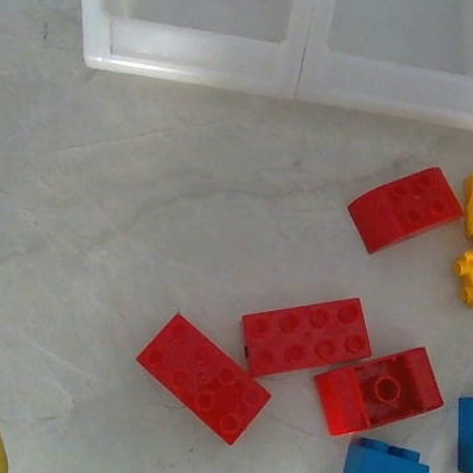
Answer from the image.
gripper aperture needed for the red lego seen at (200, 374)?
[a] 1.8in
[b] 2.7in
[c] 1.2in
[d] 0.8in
c
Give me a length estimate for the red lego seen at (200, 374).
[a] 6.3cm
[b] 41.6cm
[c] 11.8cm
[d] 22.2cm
a
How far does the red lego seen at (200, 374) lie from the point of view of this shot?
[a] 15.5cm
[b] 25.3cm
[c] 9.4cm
b
